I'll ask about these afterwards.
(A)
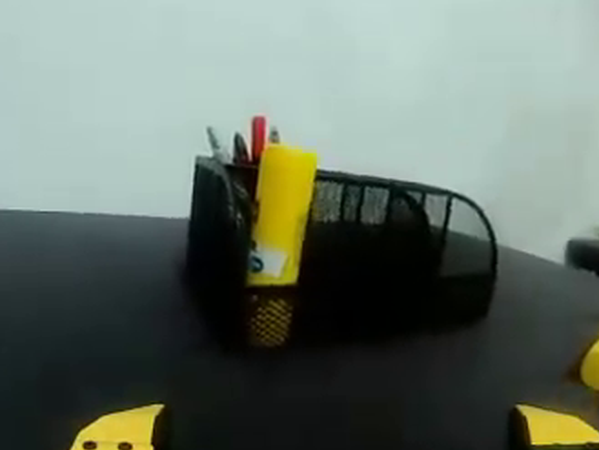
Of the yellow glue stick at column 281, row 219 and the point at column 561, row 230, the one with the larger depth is the point at column 561, row 230.
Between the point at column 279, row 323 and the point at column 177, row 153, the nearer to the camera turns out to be the point at column 279, row 323.
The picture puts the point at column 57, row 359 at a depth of 6.4in.
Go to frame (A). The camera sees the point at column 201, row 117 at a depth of 22.6in.
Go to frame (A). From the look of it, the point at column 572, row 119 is 38.2in from the camera.
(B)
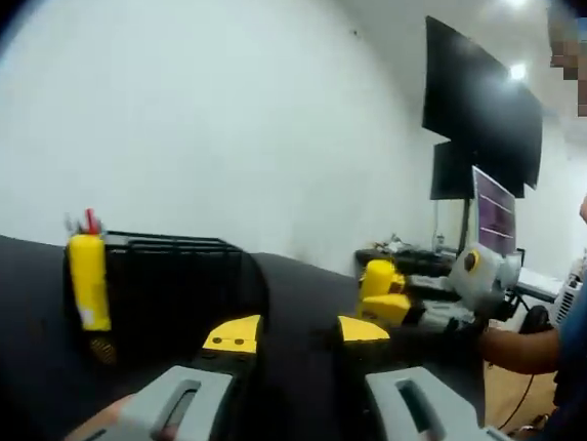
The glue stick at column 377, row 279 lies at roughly 8.0in from the camera.
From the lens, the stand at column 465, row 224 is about 26.9in away.
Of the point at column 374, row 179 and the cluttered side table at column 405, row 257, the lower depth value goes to the cluttered side table at column 405, row 257.
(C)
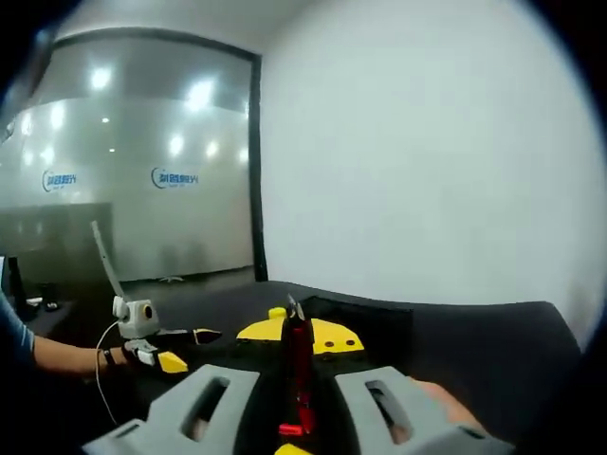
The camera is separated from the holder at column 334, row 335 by 3.5in.
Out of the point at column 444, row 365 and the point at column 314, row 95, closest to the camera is the point at column 444, row 365.
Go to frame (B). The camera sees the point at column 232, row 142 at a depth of 25.2in.
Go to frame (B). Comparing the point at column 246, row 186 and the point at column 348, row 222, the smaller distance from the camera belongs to the point at column 246, row 186.
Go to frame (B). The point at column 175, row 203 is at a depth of 21.3in.
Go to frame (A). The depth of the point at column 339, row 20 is 24.9in.
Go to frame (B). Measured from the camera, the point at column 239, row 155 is 26.3in away.
